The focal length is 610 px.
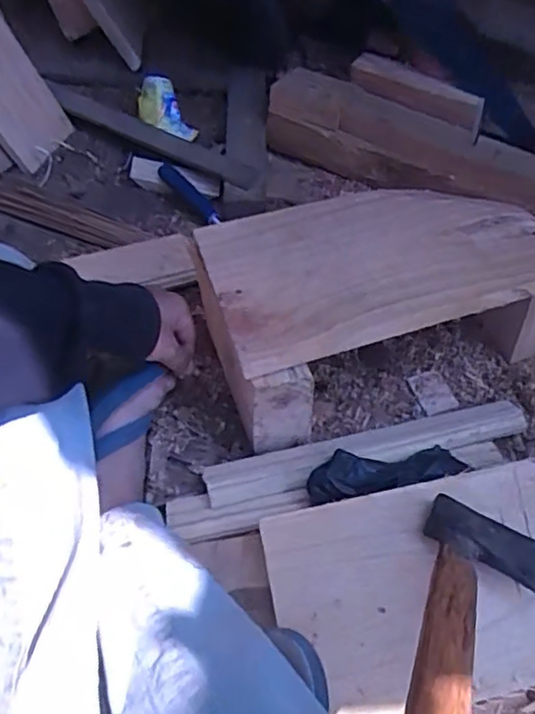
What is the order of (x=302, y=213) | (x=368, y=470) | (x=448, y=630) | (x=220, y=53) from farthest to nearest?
1. (x=220, y=53)
2. (x=302, y=213)
3. (x=368, y=470)
4. (x=448, y=630)

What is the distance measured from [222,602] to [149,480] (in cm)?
16.0

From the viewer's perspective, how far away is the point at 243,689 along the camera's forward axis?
0.39 meters

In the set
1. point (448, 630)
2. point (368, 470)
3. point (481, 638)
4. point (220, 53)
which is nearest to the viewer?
point (448, 630)

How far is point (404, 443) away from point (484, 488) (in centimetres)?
9.9

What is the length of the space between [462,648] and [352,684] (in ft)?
0.41

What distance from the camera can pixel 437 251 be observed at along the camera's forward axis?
24.60 inches

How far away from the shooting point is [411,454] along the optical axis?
1.953 ft

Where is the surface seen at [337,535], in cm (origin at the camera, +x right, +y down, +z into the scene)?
(6.4, 15.6, 51.7)

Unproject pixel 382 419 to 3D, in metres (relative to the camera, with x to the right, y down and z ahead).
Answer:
(0.131, 0.071, 0.660)

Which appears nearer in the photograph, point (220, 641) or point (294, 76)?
point (220, 641)

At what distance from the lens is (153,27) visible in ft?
4.13

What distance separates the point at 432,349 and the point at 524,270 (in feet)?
0.48

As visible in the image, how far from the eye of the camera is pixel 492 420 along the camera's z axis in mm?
621

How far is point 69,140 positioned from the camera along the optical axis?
3.182 ft

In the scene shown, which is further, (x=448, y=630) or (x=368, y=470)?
(x=368, y=470)

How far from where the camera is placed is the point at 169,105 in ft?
3.18

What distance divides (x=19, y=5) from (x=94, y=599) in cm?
93.7

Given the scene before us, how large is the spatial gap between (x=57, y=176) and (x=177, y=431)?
0.49 meters

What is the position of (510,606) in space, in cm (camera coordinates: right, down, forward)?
(20.7, 21.2, 48.5)

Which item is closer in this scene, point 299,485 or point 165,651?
point 165,651

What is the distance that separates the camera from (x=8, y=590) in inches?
18.20

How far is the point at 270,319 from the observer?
1.861 ft
